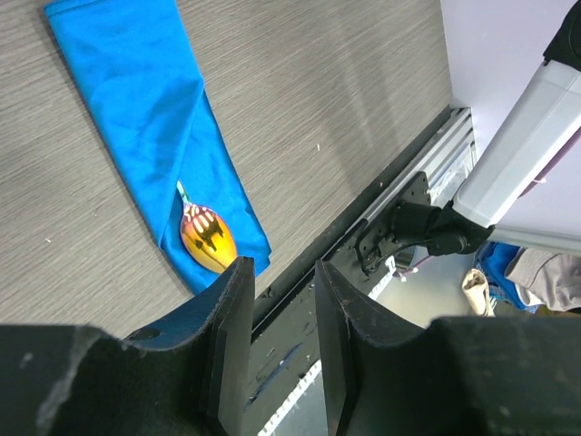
What's the distance from my viewpoint to the point at (181, 139) (cm)?
28.3 centimetres
What is the range offset of the point at (39, 287) behind the point at (369, 331) (cm)?
18.2 centimetres
Camera distance of the point at (516, 139) (cm)?
34.8 centimetres
